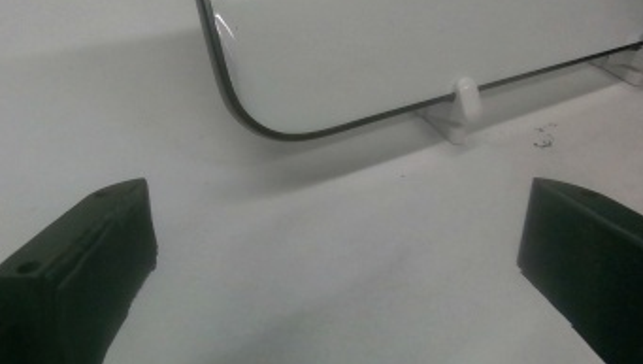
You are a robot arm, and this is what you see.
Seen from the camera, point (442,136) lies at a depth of 23.7 centimeters.
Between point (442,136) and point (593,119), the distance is 10.8 centimeters.
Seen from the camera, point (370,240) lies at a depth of 18.5 centimeters.
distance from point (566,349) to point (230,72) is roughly 17.0 centimeters
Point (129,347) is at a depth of 14.0 centimeters.
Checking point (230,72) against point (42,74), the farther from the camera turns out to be point (42,74).
